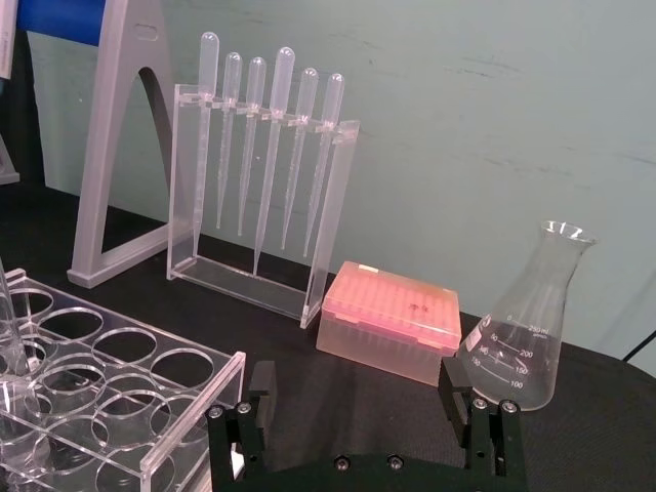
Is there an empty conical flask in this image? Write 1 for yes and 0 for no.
1

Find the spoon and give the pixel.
The camera can't see the spoon from here.

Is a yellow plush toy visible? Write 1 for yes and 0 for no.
0

